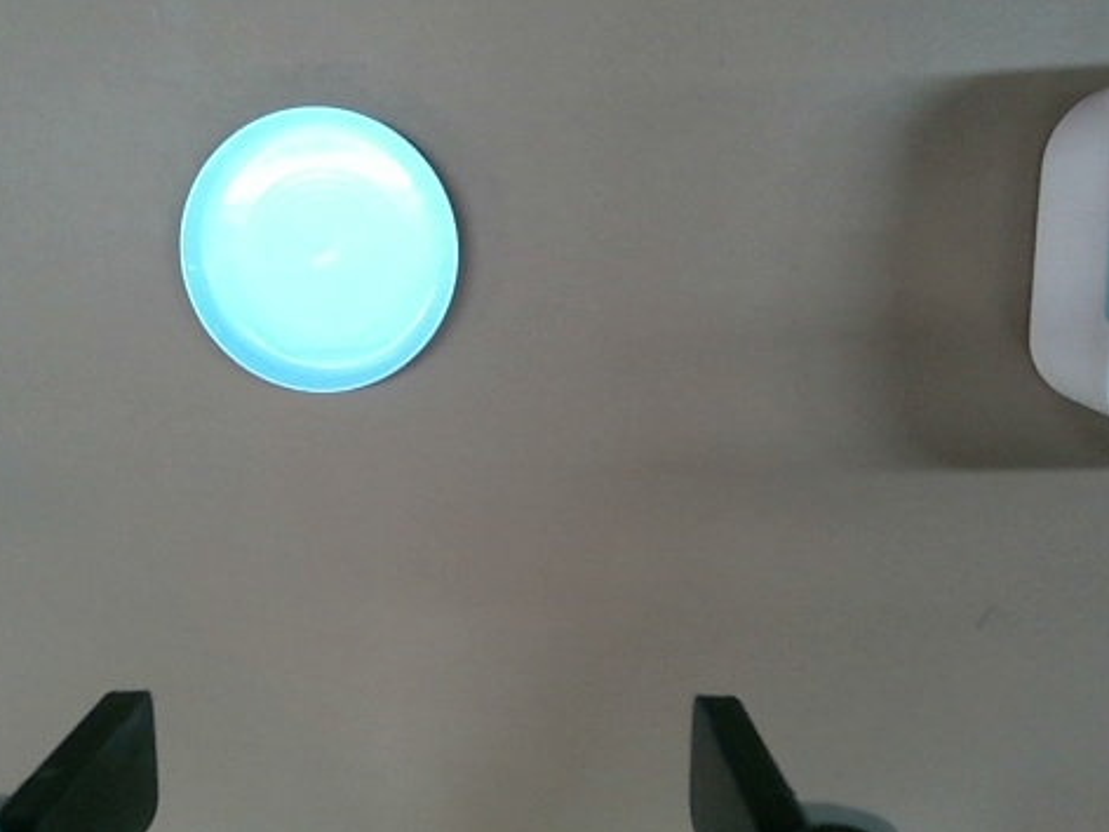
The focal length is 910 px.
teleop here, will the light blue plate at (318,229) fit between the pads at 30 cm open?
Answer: yep
